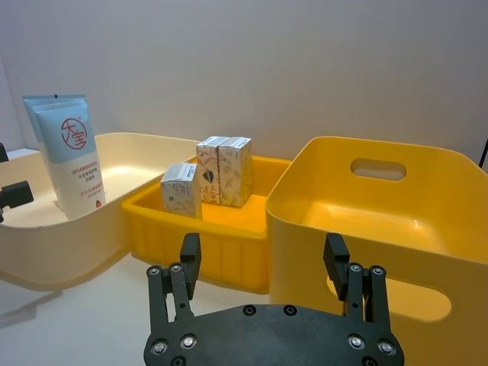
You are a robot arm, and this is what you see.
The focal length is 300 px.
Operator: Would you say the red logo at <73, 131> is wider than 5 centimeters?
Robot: no
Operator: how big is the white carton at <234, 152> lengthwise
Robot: 10.7 centimeters
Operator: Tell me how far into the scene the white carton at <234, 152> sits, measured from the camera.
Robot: 43.7 centimeters
